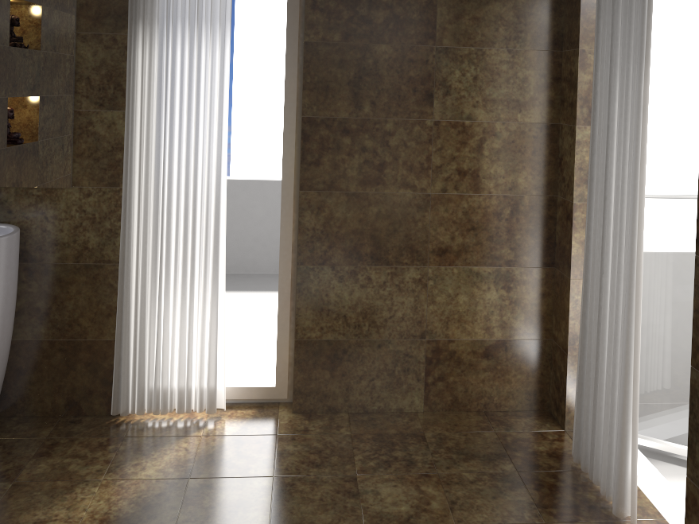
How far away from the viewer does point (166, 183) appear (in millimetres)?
3238

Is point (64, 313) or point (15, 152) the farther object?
point (64, 313)

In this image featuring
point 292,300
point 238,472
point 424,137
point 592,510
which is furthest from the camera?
point 292,300

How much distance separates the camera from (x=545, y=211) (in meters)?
3.40

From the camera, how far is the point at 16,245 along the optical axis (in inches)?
121

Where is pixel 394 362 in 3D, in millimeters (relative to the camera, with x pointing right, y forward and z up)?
(218, 3536, -472)

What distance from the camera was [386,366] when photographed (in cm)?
354

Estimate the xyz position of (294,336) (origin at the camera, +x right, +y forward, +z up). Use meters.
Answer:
(-0.26, 3.47, -0.34)

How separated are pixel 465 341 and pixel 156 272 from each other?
1.52m

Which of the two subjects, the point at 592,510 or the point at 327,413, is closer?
the point at 592,510

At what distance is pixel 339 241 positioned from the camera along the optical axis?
3.37 metres

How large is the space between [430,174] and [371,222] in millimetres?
366

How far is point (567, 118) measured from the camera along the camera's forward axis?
3205 mm

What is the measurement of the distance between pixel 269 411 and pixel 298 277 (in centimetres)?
67

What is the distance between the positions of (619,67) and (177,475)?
239cm

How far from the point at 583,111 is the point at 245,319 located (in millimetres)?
2767

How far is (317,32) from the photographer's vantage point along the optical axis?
312cm

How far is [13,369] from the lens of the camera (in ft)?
11.2

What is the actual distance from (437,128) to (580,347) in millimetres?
1149

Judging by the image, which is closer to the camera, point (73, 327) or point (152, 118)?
point (152, 118)

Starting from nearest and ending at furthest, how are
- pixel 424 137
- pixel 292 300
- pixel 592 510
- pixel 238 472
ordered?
1. pixel 592 510
2. pixel 238 472
3. pixel 424 137
4. pixel 292 300

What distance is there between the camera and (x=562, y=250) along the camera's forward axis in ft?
11.0

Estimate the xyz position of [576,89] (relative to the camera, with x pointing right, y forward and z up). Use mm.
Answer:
(1055, 3071, 782)
